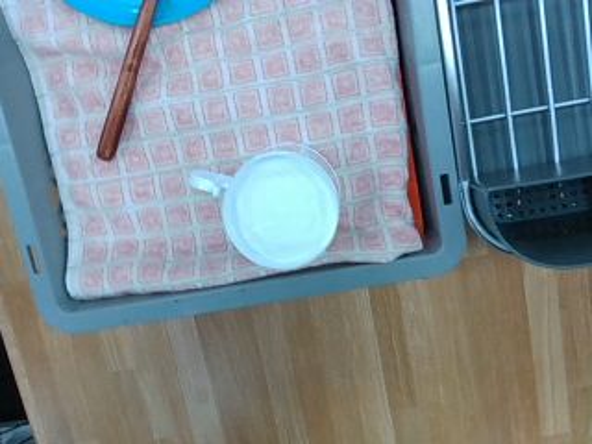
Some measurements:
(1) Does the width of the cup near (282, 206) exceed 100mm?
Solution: No.
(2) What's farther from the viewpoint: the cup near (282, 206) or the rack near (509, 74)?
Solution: Probably the rack.
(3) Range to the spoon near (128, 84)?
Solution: 0.376m from the camera.
